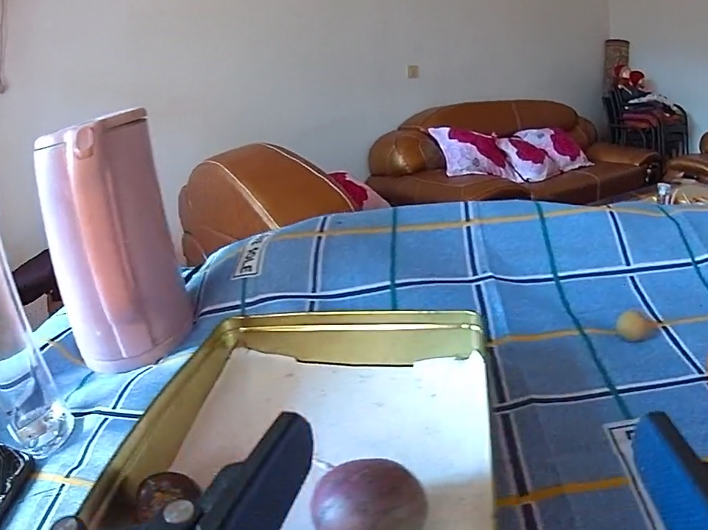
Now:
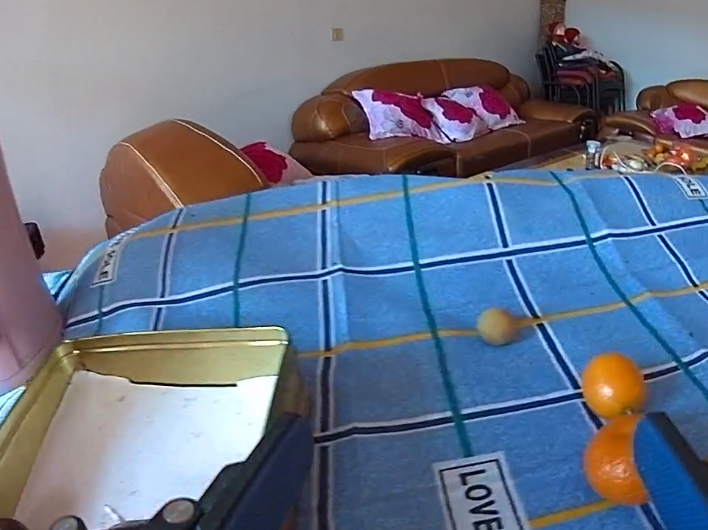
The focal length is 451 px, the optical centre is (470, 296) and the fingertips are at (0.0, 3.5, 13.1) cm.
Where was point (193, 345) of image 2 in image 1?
[381, 326]
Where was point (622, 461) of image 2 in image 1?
out of view
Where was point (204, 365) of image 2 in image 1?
[379, 347]
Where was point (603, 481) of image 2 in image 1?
out of view
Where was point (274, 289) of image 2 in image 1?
[430, 290]
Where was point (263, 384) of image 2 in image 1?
[441, 364]
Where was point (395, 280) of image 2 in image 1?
[540, 288]
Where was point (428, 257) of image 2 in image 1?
[565, 271]
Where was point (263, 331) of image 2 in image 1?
[456, 314]
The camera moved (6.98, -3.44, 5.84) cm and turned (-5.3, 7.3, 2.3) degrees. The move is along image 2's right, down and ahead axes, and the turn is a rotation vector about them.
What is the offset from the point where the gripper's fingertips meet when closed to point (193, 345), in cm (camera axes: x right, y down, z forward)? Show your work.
Same point in image 1: (381, 326)
Lens distortion: too large to triangulate
Depth ~ 24.3 cm
Right of the camera ~ -17.3 cm
Down from the camera ~ 3.1 cm
From the fingertips = (right, down, depth) - fingertips = (-17.3, 3.1, 24.3) - (0.0, 3.5, 13.1) = (-17.3, -0.4, 11.2) cm
Between the fingers? no
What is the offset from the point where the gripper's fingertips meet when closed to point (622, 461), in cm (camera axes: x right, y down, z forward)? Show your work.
Same point in image 1: out of view, so can't triangulate
Depth ~ 18.2 cm
Right of the camera ~ 6.7 cm
Down from the camera ~ 7.3 cm
From the fingertips = (right, down, depth) - fingertips = (6.7, 7.3, 18.2) - (0.0, 3.5, 13.1) = (6.7, 3.8, 5.1) cm
Between the fingers? no
